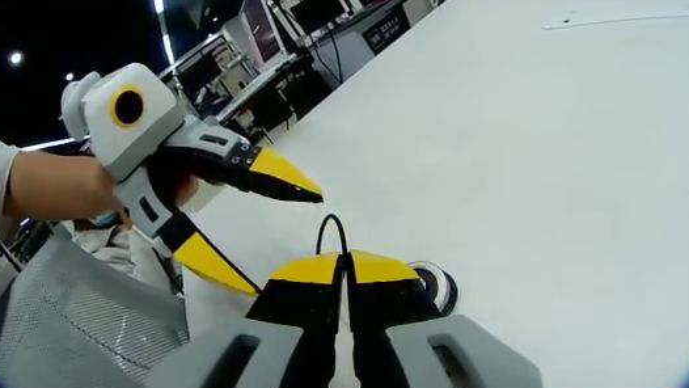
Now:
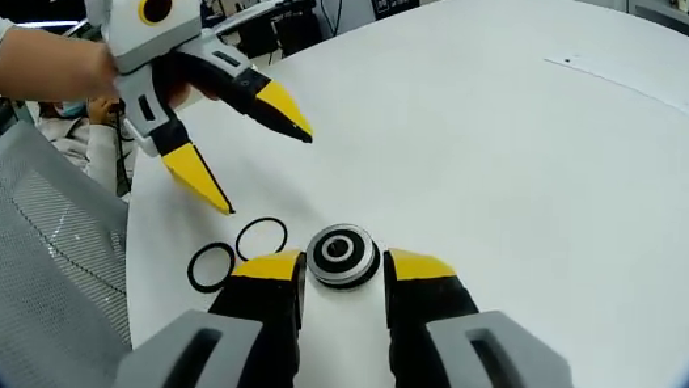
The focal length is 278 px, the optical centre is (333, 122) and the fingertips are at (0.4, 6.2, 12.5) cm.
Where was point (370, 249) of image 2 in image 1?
[442, 280]
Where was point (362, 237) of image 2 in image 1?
[431, 272]
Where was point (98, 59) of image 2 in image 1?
[97, 172]
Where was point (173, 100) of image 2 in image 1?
[180, 194]
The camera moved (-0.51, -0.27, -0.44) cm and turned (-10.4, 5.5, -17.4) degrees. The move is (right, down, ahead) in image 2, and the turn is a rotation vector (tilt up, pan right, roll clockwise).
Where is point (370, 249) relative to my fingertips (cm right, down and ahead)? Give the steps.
Same point in image 1: (442, 280)
Lens distortion: too large to triangulate
Depth ≈ 15.0 cm
Right of the camera ≈ 2.1 cm
Down from the camera ≈ 7.5 cm
Offset = (right, down, depth) - fingertips = (2.1, 7.5, 15.0) - (0.4, 6.2, 12.5) = (1.7, 1.3, 2.5) cm
Between the fingers? no
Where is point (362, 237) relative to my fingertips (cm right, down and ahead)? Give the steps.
Same point in image 1: (431, 272)
Lens distortion: too large to triangulate
Depth ≈ 15.7 cm
Right of the camera ≈ 1.7 cm
Down from the camera ≈ 7.0 cm
Offset = (right, down, depth) - fingertips = (1.7, 7.0, 15.7) - (0.4, 6.2, 12.5) = (1.3, 0.8, 3.2) cm
Between the fingers? no
